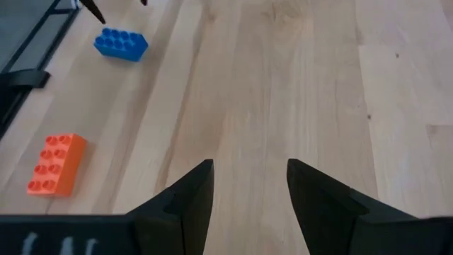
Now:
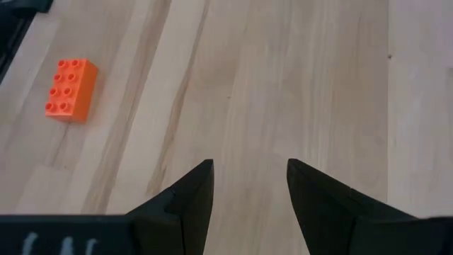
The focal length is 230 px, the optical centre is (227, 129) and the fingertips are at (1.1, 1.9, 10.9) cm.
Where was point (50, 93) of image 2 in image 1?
[34, 171]
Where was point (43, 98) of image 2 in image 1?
[27, 176]
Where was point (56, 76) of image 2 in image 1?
[42, 152]
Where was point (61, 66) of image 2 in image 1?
[49, 143]
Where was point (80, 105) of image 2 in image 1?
[64, 180]
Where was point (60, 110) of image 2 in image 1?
[43, 187]
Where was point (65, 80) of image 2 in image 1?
[51, 156]
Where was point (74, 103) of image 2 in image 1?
[58, 179]
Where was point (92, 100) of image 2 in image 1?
[78, 174]
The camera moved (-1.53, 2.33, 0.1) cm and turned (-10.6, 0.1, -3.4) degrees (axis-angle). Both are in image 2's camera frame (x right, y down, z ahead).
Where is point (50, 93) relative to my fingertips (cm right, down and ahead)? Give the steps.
Same point in image 1: (34, 171)
Lens distortion: small
With the camera's turn undone = (34, 171) rotated by (10.6, -0.1, 3.4) degrees = (35, 117)
Parallax in y = 117 - 93 = 24 px
Pixels from centre = 117 - 129 = -12 px
Depth = (focal length * move down - pixels from centre * move ahead) / parallax = (230 * 2.33 - (-12) * 0.1) / 24 = (535.9 - (-1.2)) / 24 = 537.1 / 24 = 22.4 cm
Right of the camera ≈ -17.5 cm
Down from the camera ≈ -3.5 cm
Offset = (right, down, depth) - fingertips = (-17.5, -3.5, 22.4) - (1.1, 1.9, 10.9) = (-18.6, -5.4, 11.5) cm
Would closing now pinch that exact spot? no
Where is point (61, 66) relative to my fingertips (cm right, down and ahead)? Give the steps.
Same point in image 1: (49, 143)
Lens distortion: small
With the camera's turn undone = (49, 143) rotated by (10.6, -0.1, 3.4) degrees = (47, 90)
Parallax in y = 90 - 66 = 24 px
Pixels from centre = 90 - 129 = -39 px
Depth = (focal length * move down - pixels from centre * move ahead) / parallax = (230 * 2.33 - (-39) * 0.1) / 24 = (535.9 - (-3.9)) / 24 = 539.8 / 24 = 22.5 cm
Right of the camera ≈ -16.5 cm
Down from the camera ≈ -6.2 cm
Offset = (right, down, depth) - fingertips = (-16.5, -6.2, 22.5) - (1.1, 1.9, 10.9) = (-17.6, -8.1, 11.6) cm
Would closing now pinch that exact spot? no
